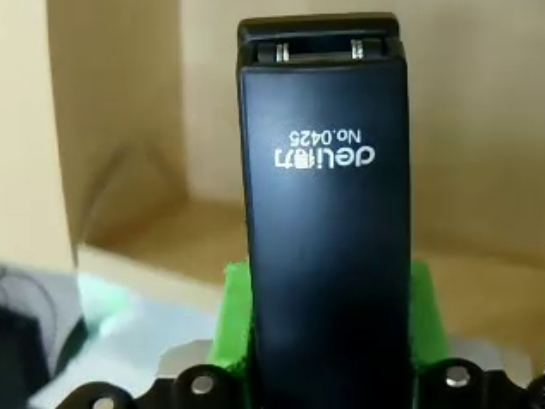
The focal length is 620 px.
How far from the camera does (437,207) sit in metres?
0.258

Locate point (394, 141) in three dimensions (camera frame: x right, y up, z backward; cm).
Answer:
(1.9, 1.0, -9.9)

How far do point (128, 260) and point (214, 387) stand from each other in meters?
0.137

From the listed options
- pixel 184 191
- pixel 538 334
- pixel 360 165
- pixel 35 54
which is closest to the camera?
pixel 360 165

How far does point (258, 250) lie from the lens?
10.2cm

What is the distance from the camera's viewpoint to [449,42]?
0.761 ft

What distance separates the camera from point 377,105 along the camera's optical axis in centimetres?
9.8

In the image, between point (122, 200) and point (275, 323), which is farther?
point (122, 200)

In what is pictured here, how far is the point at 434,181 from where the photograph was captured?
25.5cm

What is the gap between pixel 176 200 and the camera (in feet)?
0.991

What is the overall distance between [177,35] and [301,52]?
192 mm

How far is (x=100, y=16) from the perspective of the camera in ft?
0.781

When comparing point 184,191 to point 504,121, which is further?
point 184,191

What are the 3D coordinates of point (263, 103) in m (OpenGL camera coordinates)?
(-0.001, 0.016, -0.098)

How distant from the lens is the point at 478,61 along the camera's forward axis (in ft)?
0.753

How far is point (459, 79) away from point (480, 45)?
16 mm

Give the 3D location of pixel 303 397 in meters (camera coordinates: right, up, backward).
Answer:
(0.005, -0.036, -0.111)

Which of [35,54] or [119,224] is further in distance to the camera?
[119,224]

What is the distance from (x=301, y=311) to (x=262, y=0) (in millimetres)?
187

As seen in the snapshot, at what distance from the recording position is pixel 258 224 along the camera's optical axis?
0.101 m

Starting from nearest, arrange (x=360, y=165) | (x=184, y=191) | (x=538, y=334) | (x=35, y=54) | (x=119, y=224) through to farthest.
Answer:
(x=360, y=165)
(x=538, y=334)
(x=35, y=54)
(x=119, y=224)
(x=184, y=191)

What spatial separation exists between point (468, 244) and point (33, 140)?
182 millimetres

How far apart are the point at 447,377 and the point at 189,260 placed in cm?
15.0
